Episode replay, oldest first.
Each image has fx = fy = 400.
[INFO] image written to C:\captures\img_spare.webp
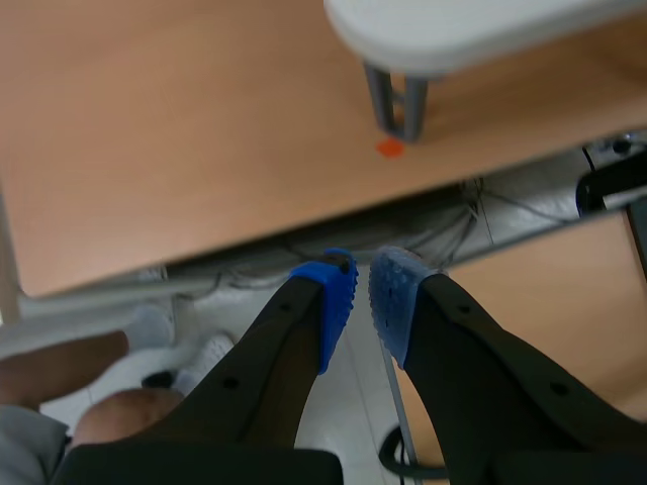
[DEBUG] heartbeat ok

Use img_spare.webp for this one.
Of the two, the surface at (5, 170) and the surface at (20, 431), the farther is the surface at (20, 431).
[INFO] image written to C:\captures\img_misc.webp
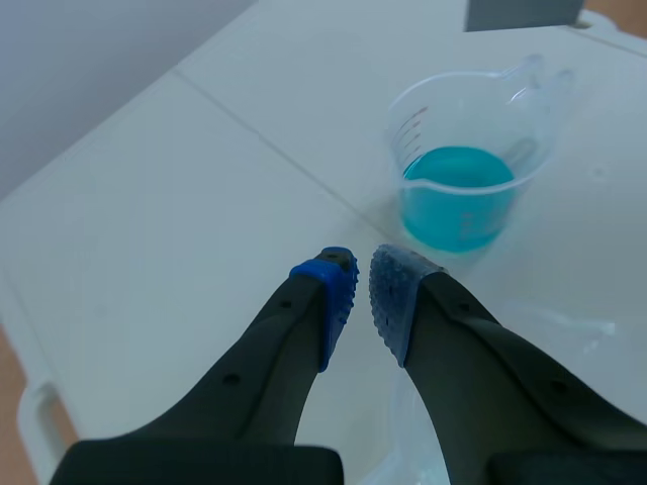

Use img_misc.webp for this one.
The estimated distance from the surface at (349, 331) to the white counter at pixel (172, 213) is 7.5 in.
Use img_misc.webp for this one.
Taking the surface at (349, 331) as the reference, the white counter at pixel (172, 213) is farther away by 3.2 in.
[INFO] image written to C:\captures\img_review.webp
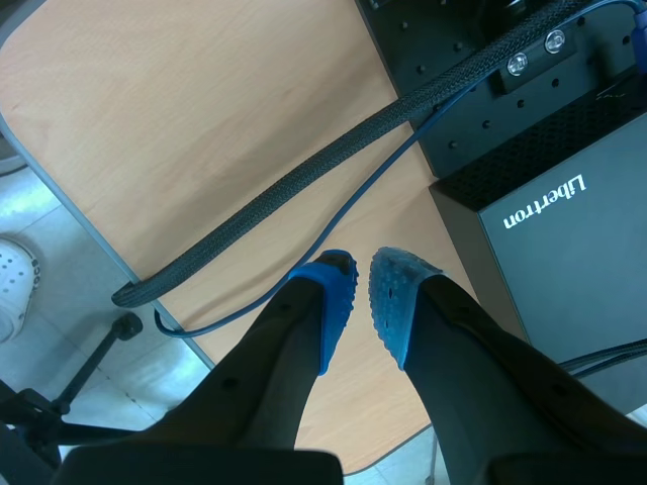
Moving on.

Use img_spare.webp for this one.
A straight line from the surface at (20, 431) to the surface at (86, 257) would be 17.0 in long.
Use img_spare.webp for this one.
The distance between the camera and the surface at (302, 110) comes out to 15.8 in.
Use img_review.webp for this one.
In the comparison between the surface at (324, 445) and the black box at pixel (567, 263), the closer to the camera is the black box at pixel (567, 263).
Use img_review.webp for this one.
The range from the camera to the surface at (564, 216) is 10.6 in.
